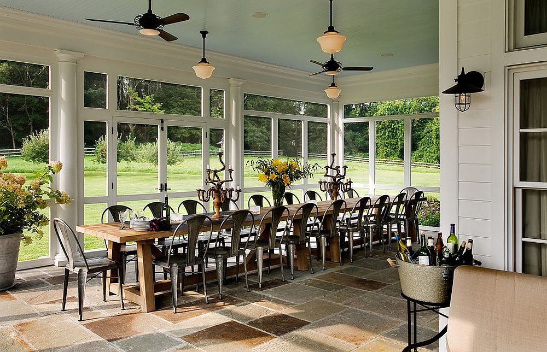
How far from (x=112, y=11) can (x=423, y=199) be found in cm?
559

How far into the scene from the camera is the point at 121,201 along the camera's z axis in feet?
22.3

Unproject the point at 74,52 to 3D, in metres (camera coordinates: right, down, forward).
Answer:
(-2.64, -1.64, 6.06)

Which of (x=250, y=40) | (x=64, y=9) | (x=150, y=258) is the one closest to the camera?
(x=150, y=258)

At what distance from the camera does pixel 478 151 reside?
301 cm

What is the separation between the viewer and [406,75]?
9.14 metres

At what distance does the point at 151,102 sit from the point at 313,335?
186 inches

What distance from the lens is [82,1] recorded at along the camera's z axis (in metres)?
5.17

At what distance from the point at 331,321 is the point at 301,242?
170 cm

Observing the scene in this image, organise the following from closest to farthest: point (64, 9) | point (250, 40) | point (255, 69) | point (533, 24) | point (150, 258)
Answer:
point (533, 24) < point (150, 258) < point (64, 9) < point (250, 40) < point (255, 69)

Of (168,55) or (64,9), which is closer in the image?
(64,9)

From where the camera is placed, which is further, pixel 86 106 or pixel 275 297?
pixel 86 106

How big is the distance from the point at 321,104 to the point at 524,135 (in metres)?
7.50

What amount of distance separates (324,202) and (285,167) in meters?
1.42

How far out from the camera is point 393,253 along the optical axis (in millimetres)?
6855

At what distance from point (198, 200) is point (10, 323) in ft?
13.0

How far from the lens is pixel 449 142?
3.14 m

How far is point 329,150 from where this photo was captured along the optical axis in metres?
10.4

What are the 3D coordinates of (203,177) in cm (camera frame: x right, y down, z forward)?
(-120, 2, 785)

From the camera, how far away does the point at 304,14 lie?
5.55 meters

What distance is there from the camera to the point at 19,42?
5.69 meters

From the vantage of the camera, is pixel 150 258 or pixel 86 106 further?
pixel 86 106

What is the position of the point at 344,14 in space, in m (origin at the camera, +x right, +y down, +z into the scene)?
(0.86, -1.95, 5.53)
